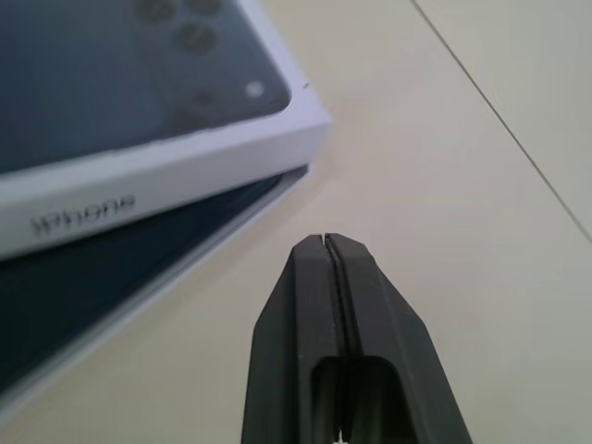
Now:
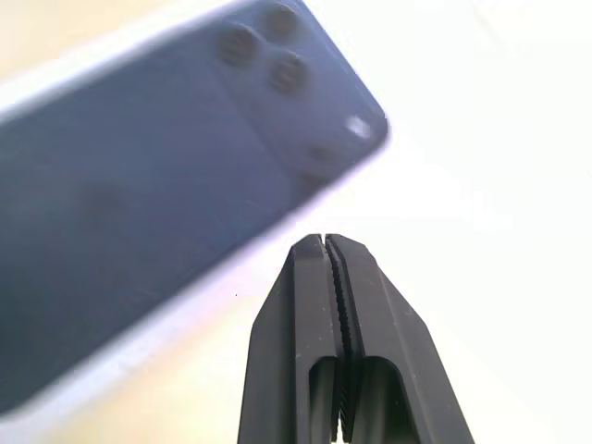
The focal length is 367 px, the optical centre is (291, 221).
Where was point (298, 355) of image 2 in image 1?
on the gripper
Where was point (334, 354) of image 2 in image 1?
on the gripper
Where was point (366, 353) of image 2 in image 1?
on the gripper
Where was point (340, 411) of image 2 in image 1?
on the gripper
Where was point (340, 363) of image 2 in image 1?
on the gripper
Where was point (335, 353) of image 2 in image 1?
on the gripper
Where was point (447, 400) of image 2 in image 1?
on the gripper
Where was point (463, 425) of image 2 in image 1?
on the gripper
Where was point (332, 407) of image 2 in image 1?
on the gripper
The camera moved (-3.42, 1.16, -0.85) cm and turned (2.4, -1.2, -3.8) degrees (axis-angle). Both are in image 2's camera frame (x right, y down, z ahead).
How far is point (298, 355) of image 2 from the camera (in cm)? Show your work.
In image 1: it moves with the camera, so can't triangulate
Estimated depth ≈ 5.8 cm
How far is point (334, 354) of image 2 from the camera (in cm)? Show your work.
In image 1: it moves with the camera, so can't triangulate
Estimated depth ≈ 5.8 cm
